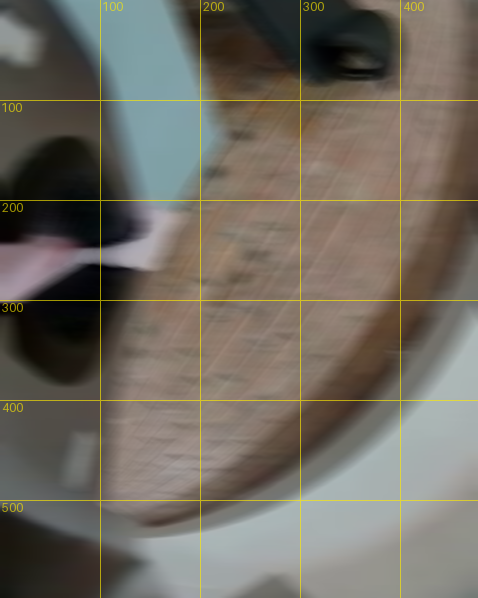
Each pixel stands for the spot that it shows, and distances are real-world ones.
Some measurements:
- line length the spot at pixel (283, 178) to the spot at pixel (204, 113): 21.2cm.
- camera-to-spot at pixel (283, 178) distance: 36.5cm.
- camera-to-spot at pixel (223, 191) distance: 38.4cm.
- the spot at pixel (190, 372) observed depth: 51.4cm.
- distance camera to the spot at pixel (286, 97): 30.3cm.
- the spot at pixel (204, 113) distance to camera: 23.6cm.
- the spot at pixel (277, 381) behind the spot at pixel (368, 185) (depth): 14.8cm.
